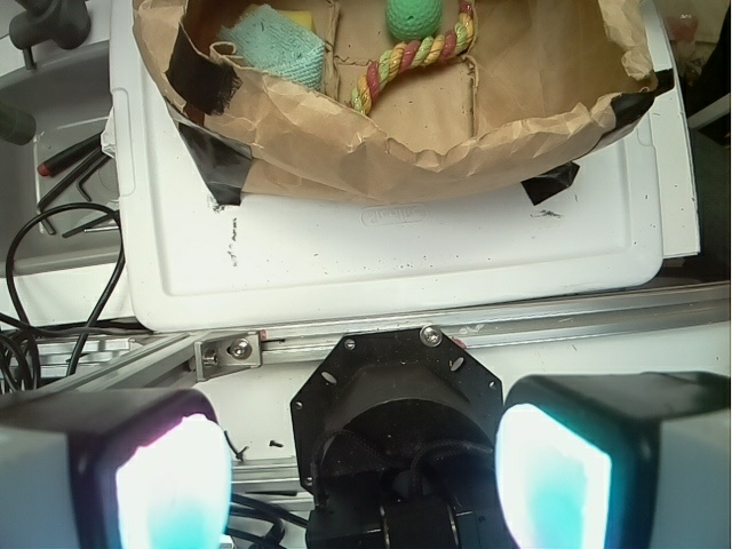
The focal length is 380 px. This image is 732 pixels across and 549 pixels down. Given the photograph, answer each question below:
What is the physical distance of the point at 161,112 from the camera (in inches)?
12.21

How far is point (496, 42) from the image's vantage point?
0.270 meters

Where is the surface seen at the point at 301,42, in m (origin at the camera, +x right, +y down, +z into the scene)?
(-0.030, -0.151, 0.235)

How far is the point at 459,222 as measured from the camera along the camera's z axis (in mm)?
293

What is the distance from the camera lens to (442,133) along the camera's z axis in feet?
0.917

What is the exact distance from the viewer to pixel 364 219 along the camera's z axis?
0.298 meters

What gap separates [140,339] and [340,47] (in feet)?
0.948

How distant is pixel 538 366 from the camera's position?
11.99 inches

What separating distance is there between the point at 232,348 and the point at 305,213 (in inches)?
4.89

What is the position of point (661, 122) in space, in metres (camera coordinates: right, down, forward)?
(0.255, -0.127, 0.281)

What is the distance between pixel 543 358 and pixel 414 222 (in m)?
0.154

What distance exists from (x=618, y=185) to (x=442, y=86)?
0.524 feet

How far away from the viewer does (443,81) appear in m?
0.278

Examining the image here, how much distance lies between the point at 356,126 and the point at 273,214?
15.5 cm

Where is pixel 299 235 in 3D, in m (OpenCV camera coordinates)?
(-0.039, -0.036, 0.303)

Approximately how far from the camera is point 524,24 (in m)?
0.267

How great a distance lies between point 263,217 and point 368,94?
0.404ft

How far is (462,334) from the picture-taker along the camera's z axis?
30.1 cm
